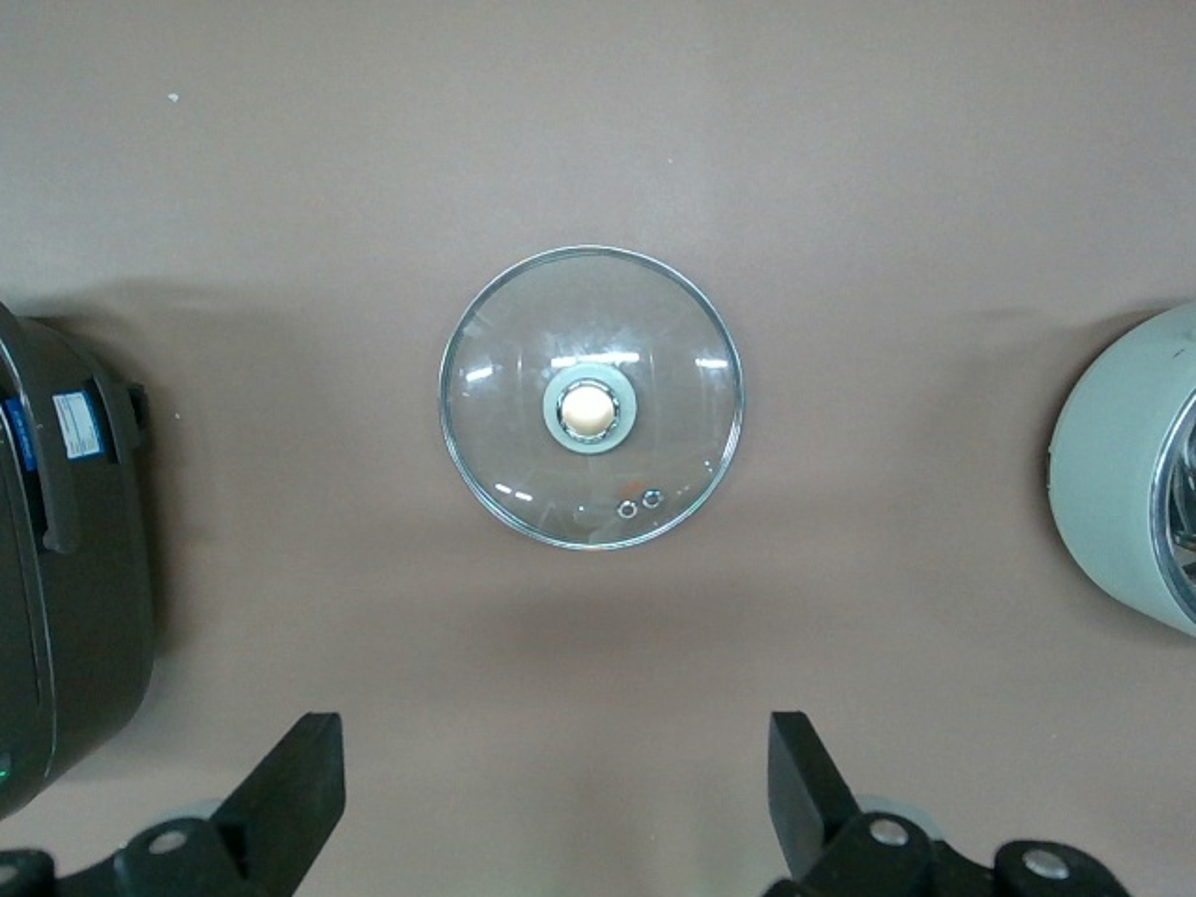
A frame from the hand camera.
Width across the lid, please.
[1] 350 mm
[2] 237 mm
[2] 237 mm
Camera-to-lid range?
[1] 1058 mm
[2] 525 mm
[2] 525 mm
